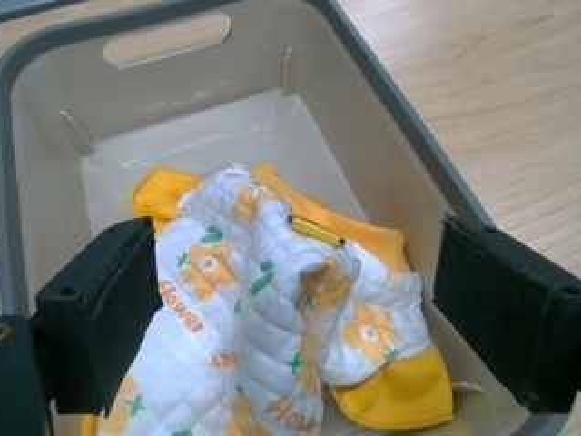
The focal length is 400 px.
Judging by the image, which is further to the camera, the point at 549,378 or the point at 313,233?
the point at 313,233

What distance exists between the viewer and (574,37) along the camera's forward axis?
35.6cm

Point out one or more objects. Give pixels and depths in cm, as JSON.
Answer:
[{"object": "flowered cloth", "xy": [253, 307], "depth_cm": 14.5}, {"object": "bin", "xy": [405, 117], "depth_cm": 19.5}]

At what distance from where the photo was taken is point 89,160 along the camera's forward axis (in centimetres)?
27.2

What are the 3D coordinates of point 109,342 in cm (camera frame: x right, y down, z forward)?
(-3.4, 2.3, 7.1)

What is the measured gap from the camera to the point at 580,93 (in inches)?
12.84

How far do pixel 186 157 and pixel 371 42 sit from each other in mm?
191

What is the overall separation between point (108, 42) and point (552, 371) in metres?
0.26

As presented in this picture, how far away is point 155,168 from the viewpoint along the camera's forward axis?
0.902 ft

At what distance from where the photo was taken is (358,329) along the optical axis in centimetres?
19.2

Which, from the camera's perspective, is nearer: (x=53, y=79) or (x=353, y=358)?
(x=353, y=358)

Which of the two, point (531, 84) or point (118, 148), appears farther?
point (531, 84)

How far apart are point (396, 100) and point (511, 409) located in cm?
14.1

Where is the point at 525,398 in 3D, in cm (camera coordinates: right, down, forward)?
(4.3, 3.3, 7.6)

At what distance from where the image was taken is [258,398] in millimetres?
142

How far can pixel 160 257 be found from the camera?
19.3cm

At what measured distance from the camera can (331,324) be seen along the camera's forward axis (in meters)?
0.16

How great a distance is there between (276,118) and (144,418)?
21.9 cm
